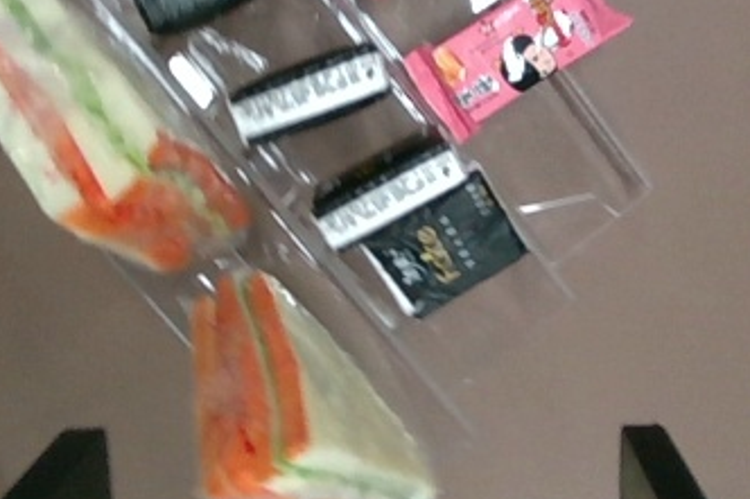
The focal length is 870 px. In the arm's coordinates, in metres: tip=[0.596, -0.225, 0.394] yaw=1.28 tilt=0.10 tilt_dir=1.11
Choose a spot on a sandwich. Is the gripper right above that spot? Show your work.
Sandwich: at (301, 418)
Where the gripper would land: (355, 166)
Offset right in the picture: about -0.023 m
Offset up in the picture: about -0.069 m
Picture right, in the arm's axes = (cos(yaw), sin(yaw)) = (cos(1.28), sin(1.28)) = (0.287, 0.958)
Picture up, in the arm's axes = (-sin(yaw), cos(yaw)) = (-0.958, 0.287)
Move = offset right * picture right + offset up * picture up = -0.023 * (0.287, 0.958) + (-0.069) * (-0.958, 0.287) = (0.060, -0.042) m
Goal = tip + move = (0.596, -0.225) + (0.060, -0.042) = (0.656, -0.267) m
Distance to move = sqrt(0.060^2 + (-0.042)^2) = 0.073 m
Lined up (within 0.02 m)? 0.073 >= 0.02, so no
